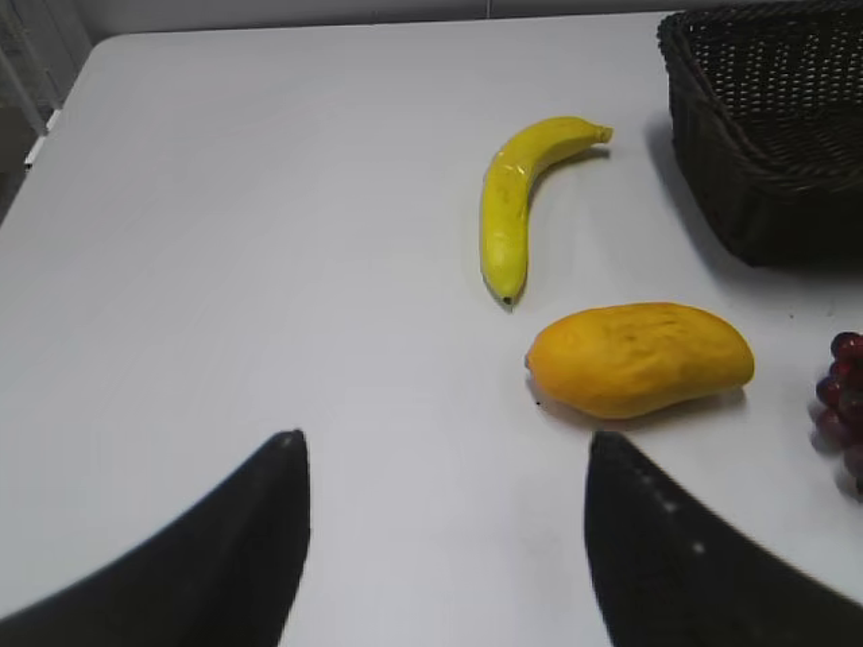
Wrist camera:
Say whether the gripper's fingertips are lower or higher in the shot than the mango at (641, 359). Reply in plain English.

The gripper's fingertips are lower in the shot.

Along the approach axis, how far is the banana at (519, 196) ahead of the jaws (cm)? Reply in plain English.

The forward offset of the banana at (519, 196) from the gripper's fingertips along the gripper's axis is 32.3 cm.

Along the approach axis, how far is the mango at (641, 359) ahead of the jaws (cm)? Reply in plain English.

The forward offset of the mango at (641, 359) from the gripper's fingertips along the gripper's axis is 19.0 cm.

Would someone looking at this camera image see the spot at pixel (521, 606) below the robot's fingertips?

Yes.

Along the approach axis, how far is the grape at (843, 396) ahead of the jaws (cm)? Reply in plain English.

The forward offset of the grape at (843, 396) from the gripper's fingertips along the gripper's axis is 18.0 cm.

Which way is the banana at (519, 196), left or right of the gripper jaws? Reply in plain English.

Relative to the gripper, the banana at (519, 196) is on the right.

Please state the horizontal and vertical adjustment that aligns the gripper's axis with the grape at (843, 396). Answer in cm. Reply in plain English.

Aligning the claw with the grape at (843, 396) in the end effector's frame takes 19.1 cm to the right and 8.3 cm down.

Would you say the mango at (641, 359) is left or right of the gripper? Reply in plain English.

In the photo, the mango at (641, 359) is found to the right of the gripper.

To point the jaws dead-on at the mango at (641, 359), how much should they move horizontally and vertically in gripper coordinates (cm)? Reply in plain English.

The sideways and vertical offset from the gripper's axis to the mango at (641, 359) is 9.8 cm to the right and 6.9 cm down.

